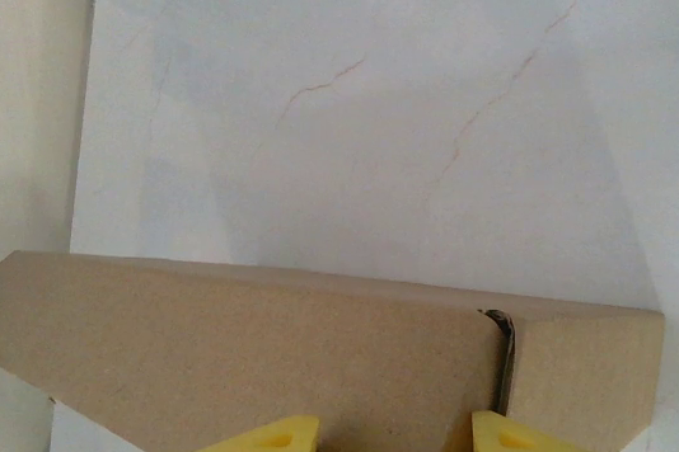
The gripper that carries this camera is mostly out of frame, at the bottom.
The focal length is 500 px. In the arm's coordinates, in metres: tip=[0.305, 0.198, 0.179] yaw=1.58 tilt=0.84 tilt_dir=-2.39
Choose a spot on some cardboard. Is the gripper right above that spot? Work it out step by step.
Cardboard: pixel (178, 356)
Going straight down, the gripper lands at: (396, 439)
Gap right in the picture: about -0.076 m
Gap up in the picture: about 0.012 m
Picture right, in the arm's axes = (cos(yaw), sin(yaw)) = (cos(1.58), sin(1.58)) = (-0.009, 1.000)
Picture up, in the arm's axes = (-sin(yaw), cos(yaw)) = (-1.000, -0.009)
Move = gap right * picture right + gap up * picture up = -0.076 * (-0.009, 1.000) + 0.012 * (-1.000, -0.009) = (-0.011, -0.076) m
Goal = tip + move = (0.305, 0.198) + (-0.011, -0.076) = (0.294, 0.122) m
Length of the move = sqrt((-0.011)^2 + (-0.076)^2) = 0.077 m
Lined up (within 0.02 m)? 0.077 >= 0.02, so no
